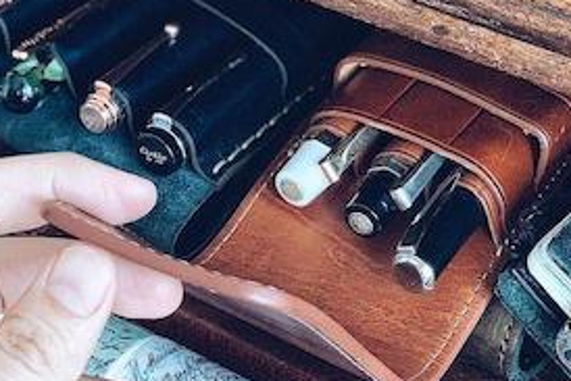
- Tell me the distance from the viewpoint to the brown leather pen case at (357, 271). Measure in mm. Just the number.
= 716
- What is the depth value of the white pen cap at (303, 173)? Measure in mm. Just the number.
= 718
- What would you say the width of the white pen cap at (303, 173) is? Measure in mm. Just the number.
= 16
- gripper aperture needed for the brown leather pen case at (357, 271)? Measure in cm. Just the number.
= 8.8
